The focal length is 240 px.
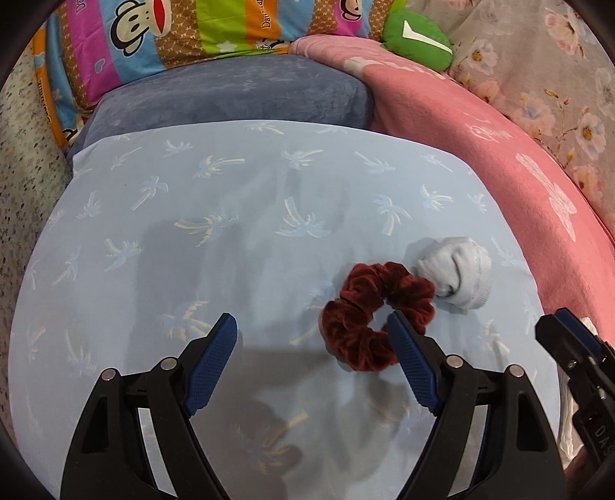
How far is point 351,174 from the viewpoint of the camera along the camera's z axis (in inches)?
9.75

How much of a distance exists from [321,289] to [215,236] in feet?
0.315

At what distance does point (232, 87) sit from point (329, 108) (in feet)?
0.795

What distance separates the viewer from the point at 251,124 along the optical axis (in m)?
0.286

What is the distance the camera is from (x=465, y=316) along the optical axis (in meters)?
0.174

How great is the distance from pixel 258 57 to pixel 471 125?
2.245 feet

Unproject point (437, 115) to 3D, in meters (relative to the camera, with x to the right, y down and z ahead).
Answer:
(0.261, -0.286, 0.386)

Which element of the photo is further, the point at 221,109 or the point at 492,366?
the point at 221,109

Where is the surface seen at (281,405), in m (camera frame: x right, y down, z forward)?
(-0.020, 0.096, 0.124)

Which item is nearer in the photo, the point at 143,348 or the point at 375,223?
the point at 143,348

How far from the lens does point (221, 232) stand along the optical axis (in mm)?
185

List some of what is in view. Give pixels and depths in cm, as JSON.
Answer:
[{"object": "pale blue cushion", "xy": [192, 239], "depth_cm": 17.8}, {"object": "balled white sock", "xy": [457, 273], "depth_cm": 15.4}, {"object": "dark red scrunchie", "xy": [358, 308], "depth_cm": 14.6}]

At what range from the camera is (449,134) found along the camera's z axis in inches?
14.85

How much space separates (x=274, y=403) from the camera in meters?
0.124

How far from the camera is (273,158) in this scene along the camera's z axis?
246 mm

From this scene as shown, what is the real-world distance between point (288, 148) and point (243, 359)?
0.227 meters

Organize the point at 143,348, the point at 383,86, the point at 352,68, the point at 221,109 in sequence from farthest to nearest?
the point at 352,68, the point at 383,86, the point at 221,109, the point at 143,348

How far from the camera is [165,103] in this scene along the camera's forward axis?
31.9 centimetres
